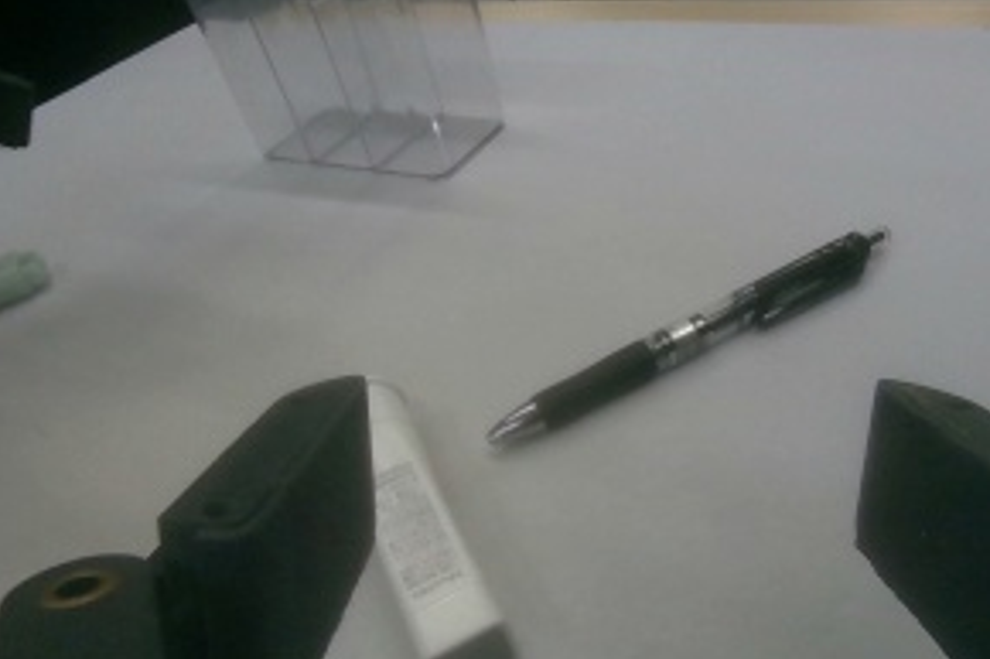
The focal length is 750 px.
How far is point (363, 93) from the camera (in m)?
0.329
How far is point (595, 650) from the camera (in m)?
0.170
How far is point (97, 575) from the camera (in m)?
0.063
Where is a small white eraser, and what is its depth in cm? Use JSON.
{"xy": [452, 612], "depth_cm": 15.9}
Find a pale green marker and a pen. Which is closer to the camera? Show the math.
Pale green marker: pixel (8, 278), depth ~ 33.1 cm
Pen: pixel (827, 268), depth ~ 24.0 cm
Compare the depths: 24.0 < 33.1
Answer: pen
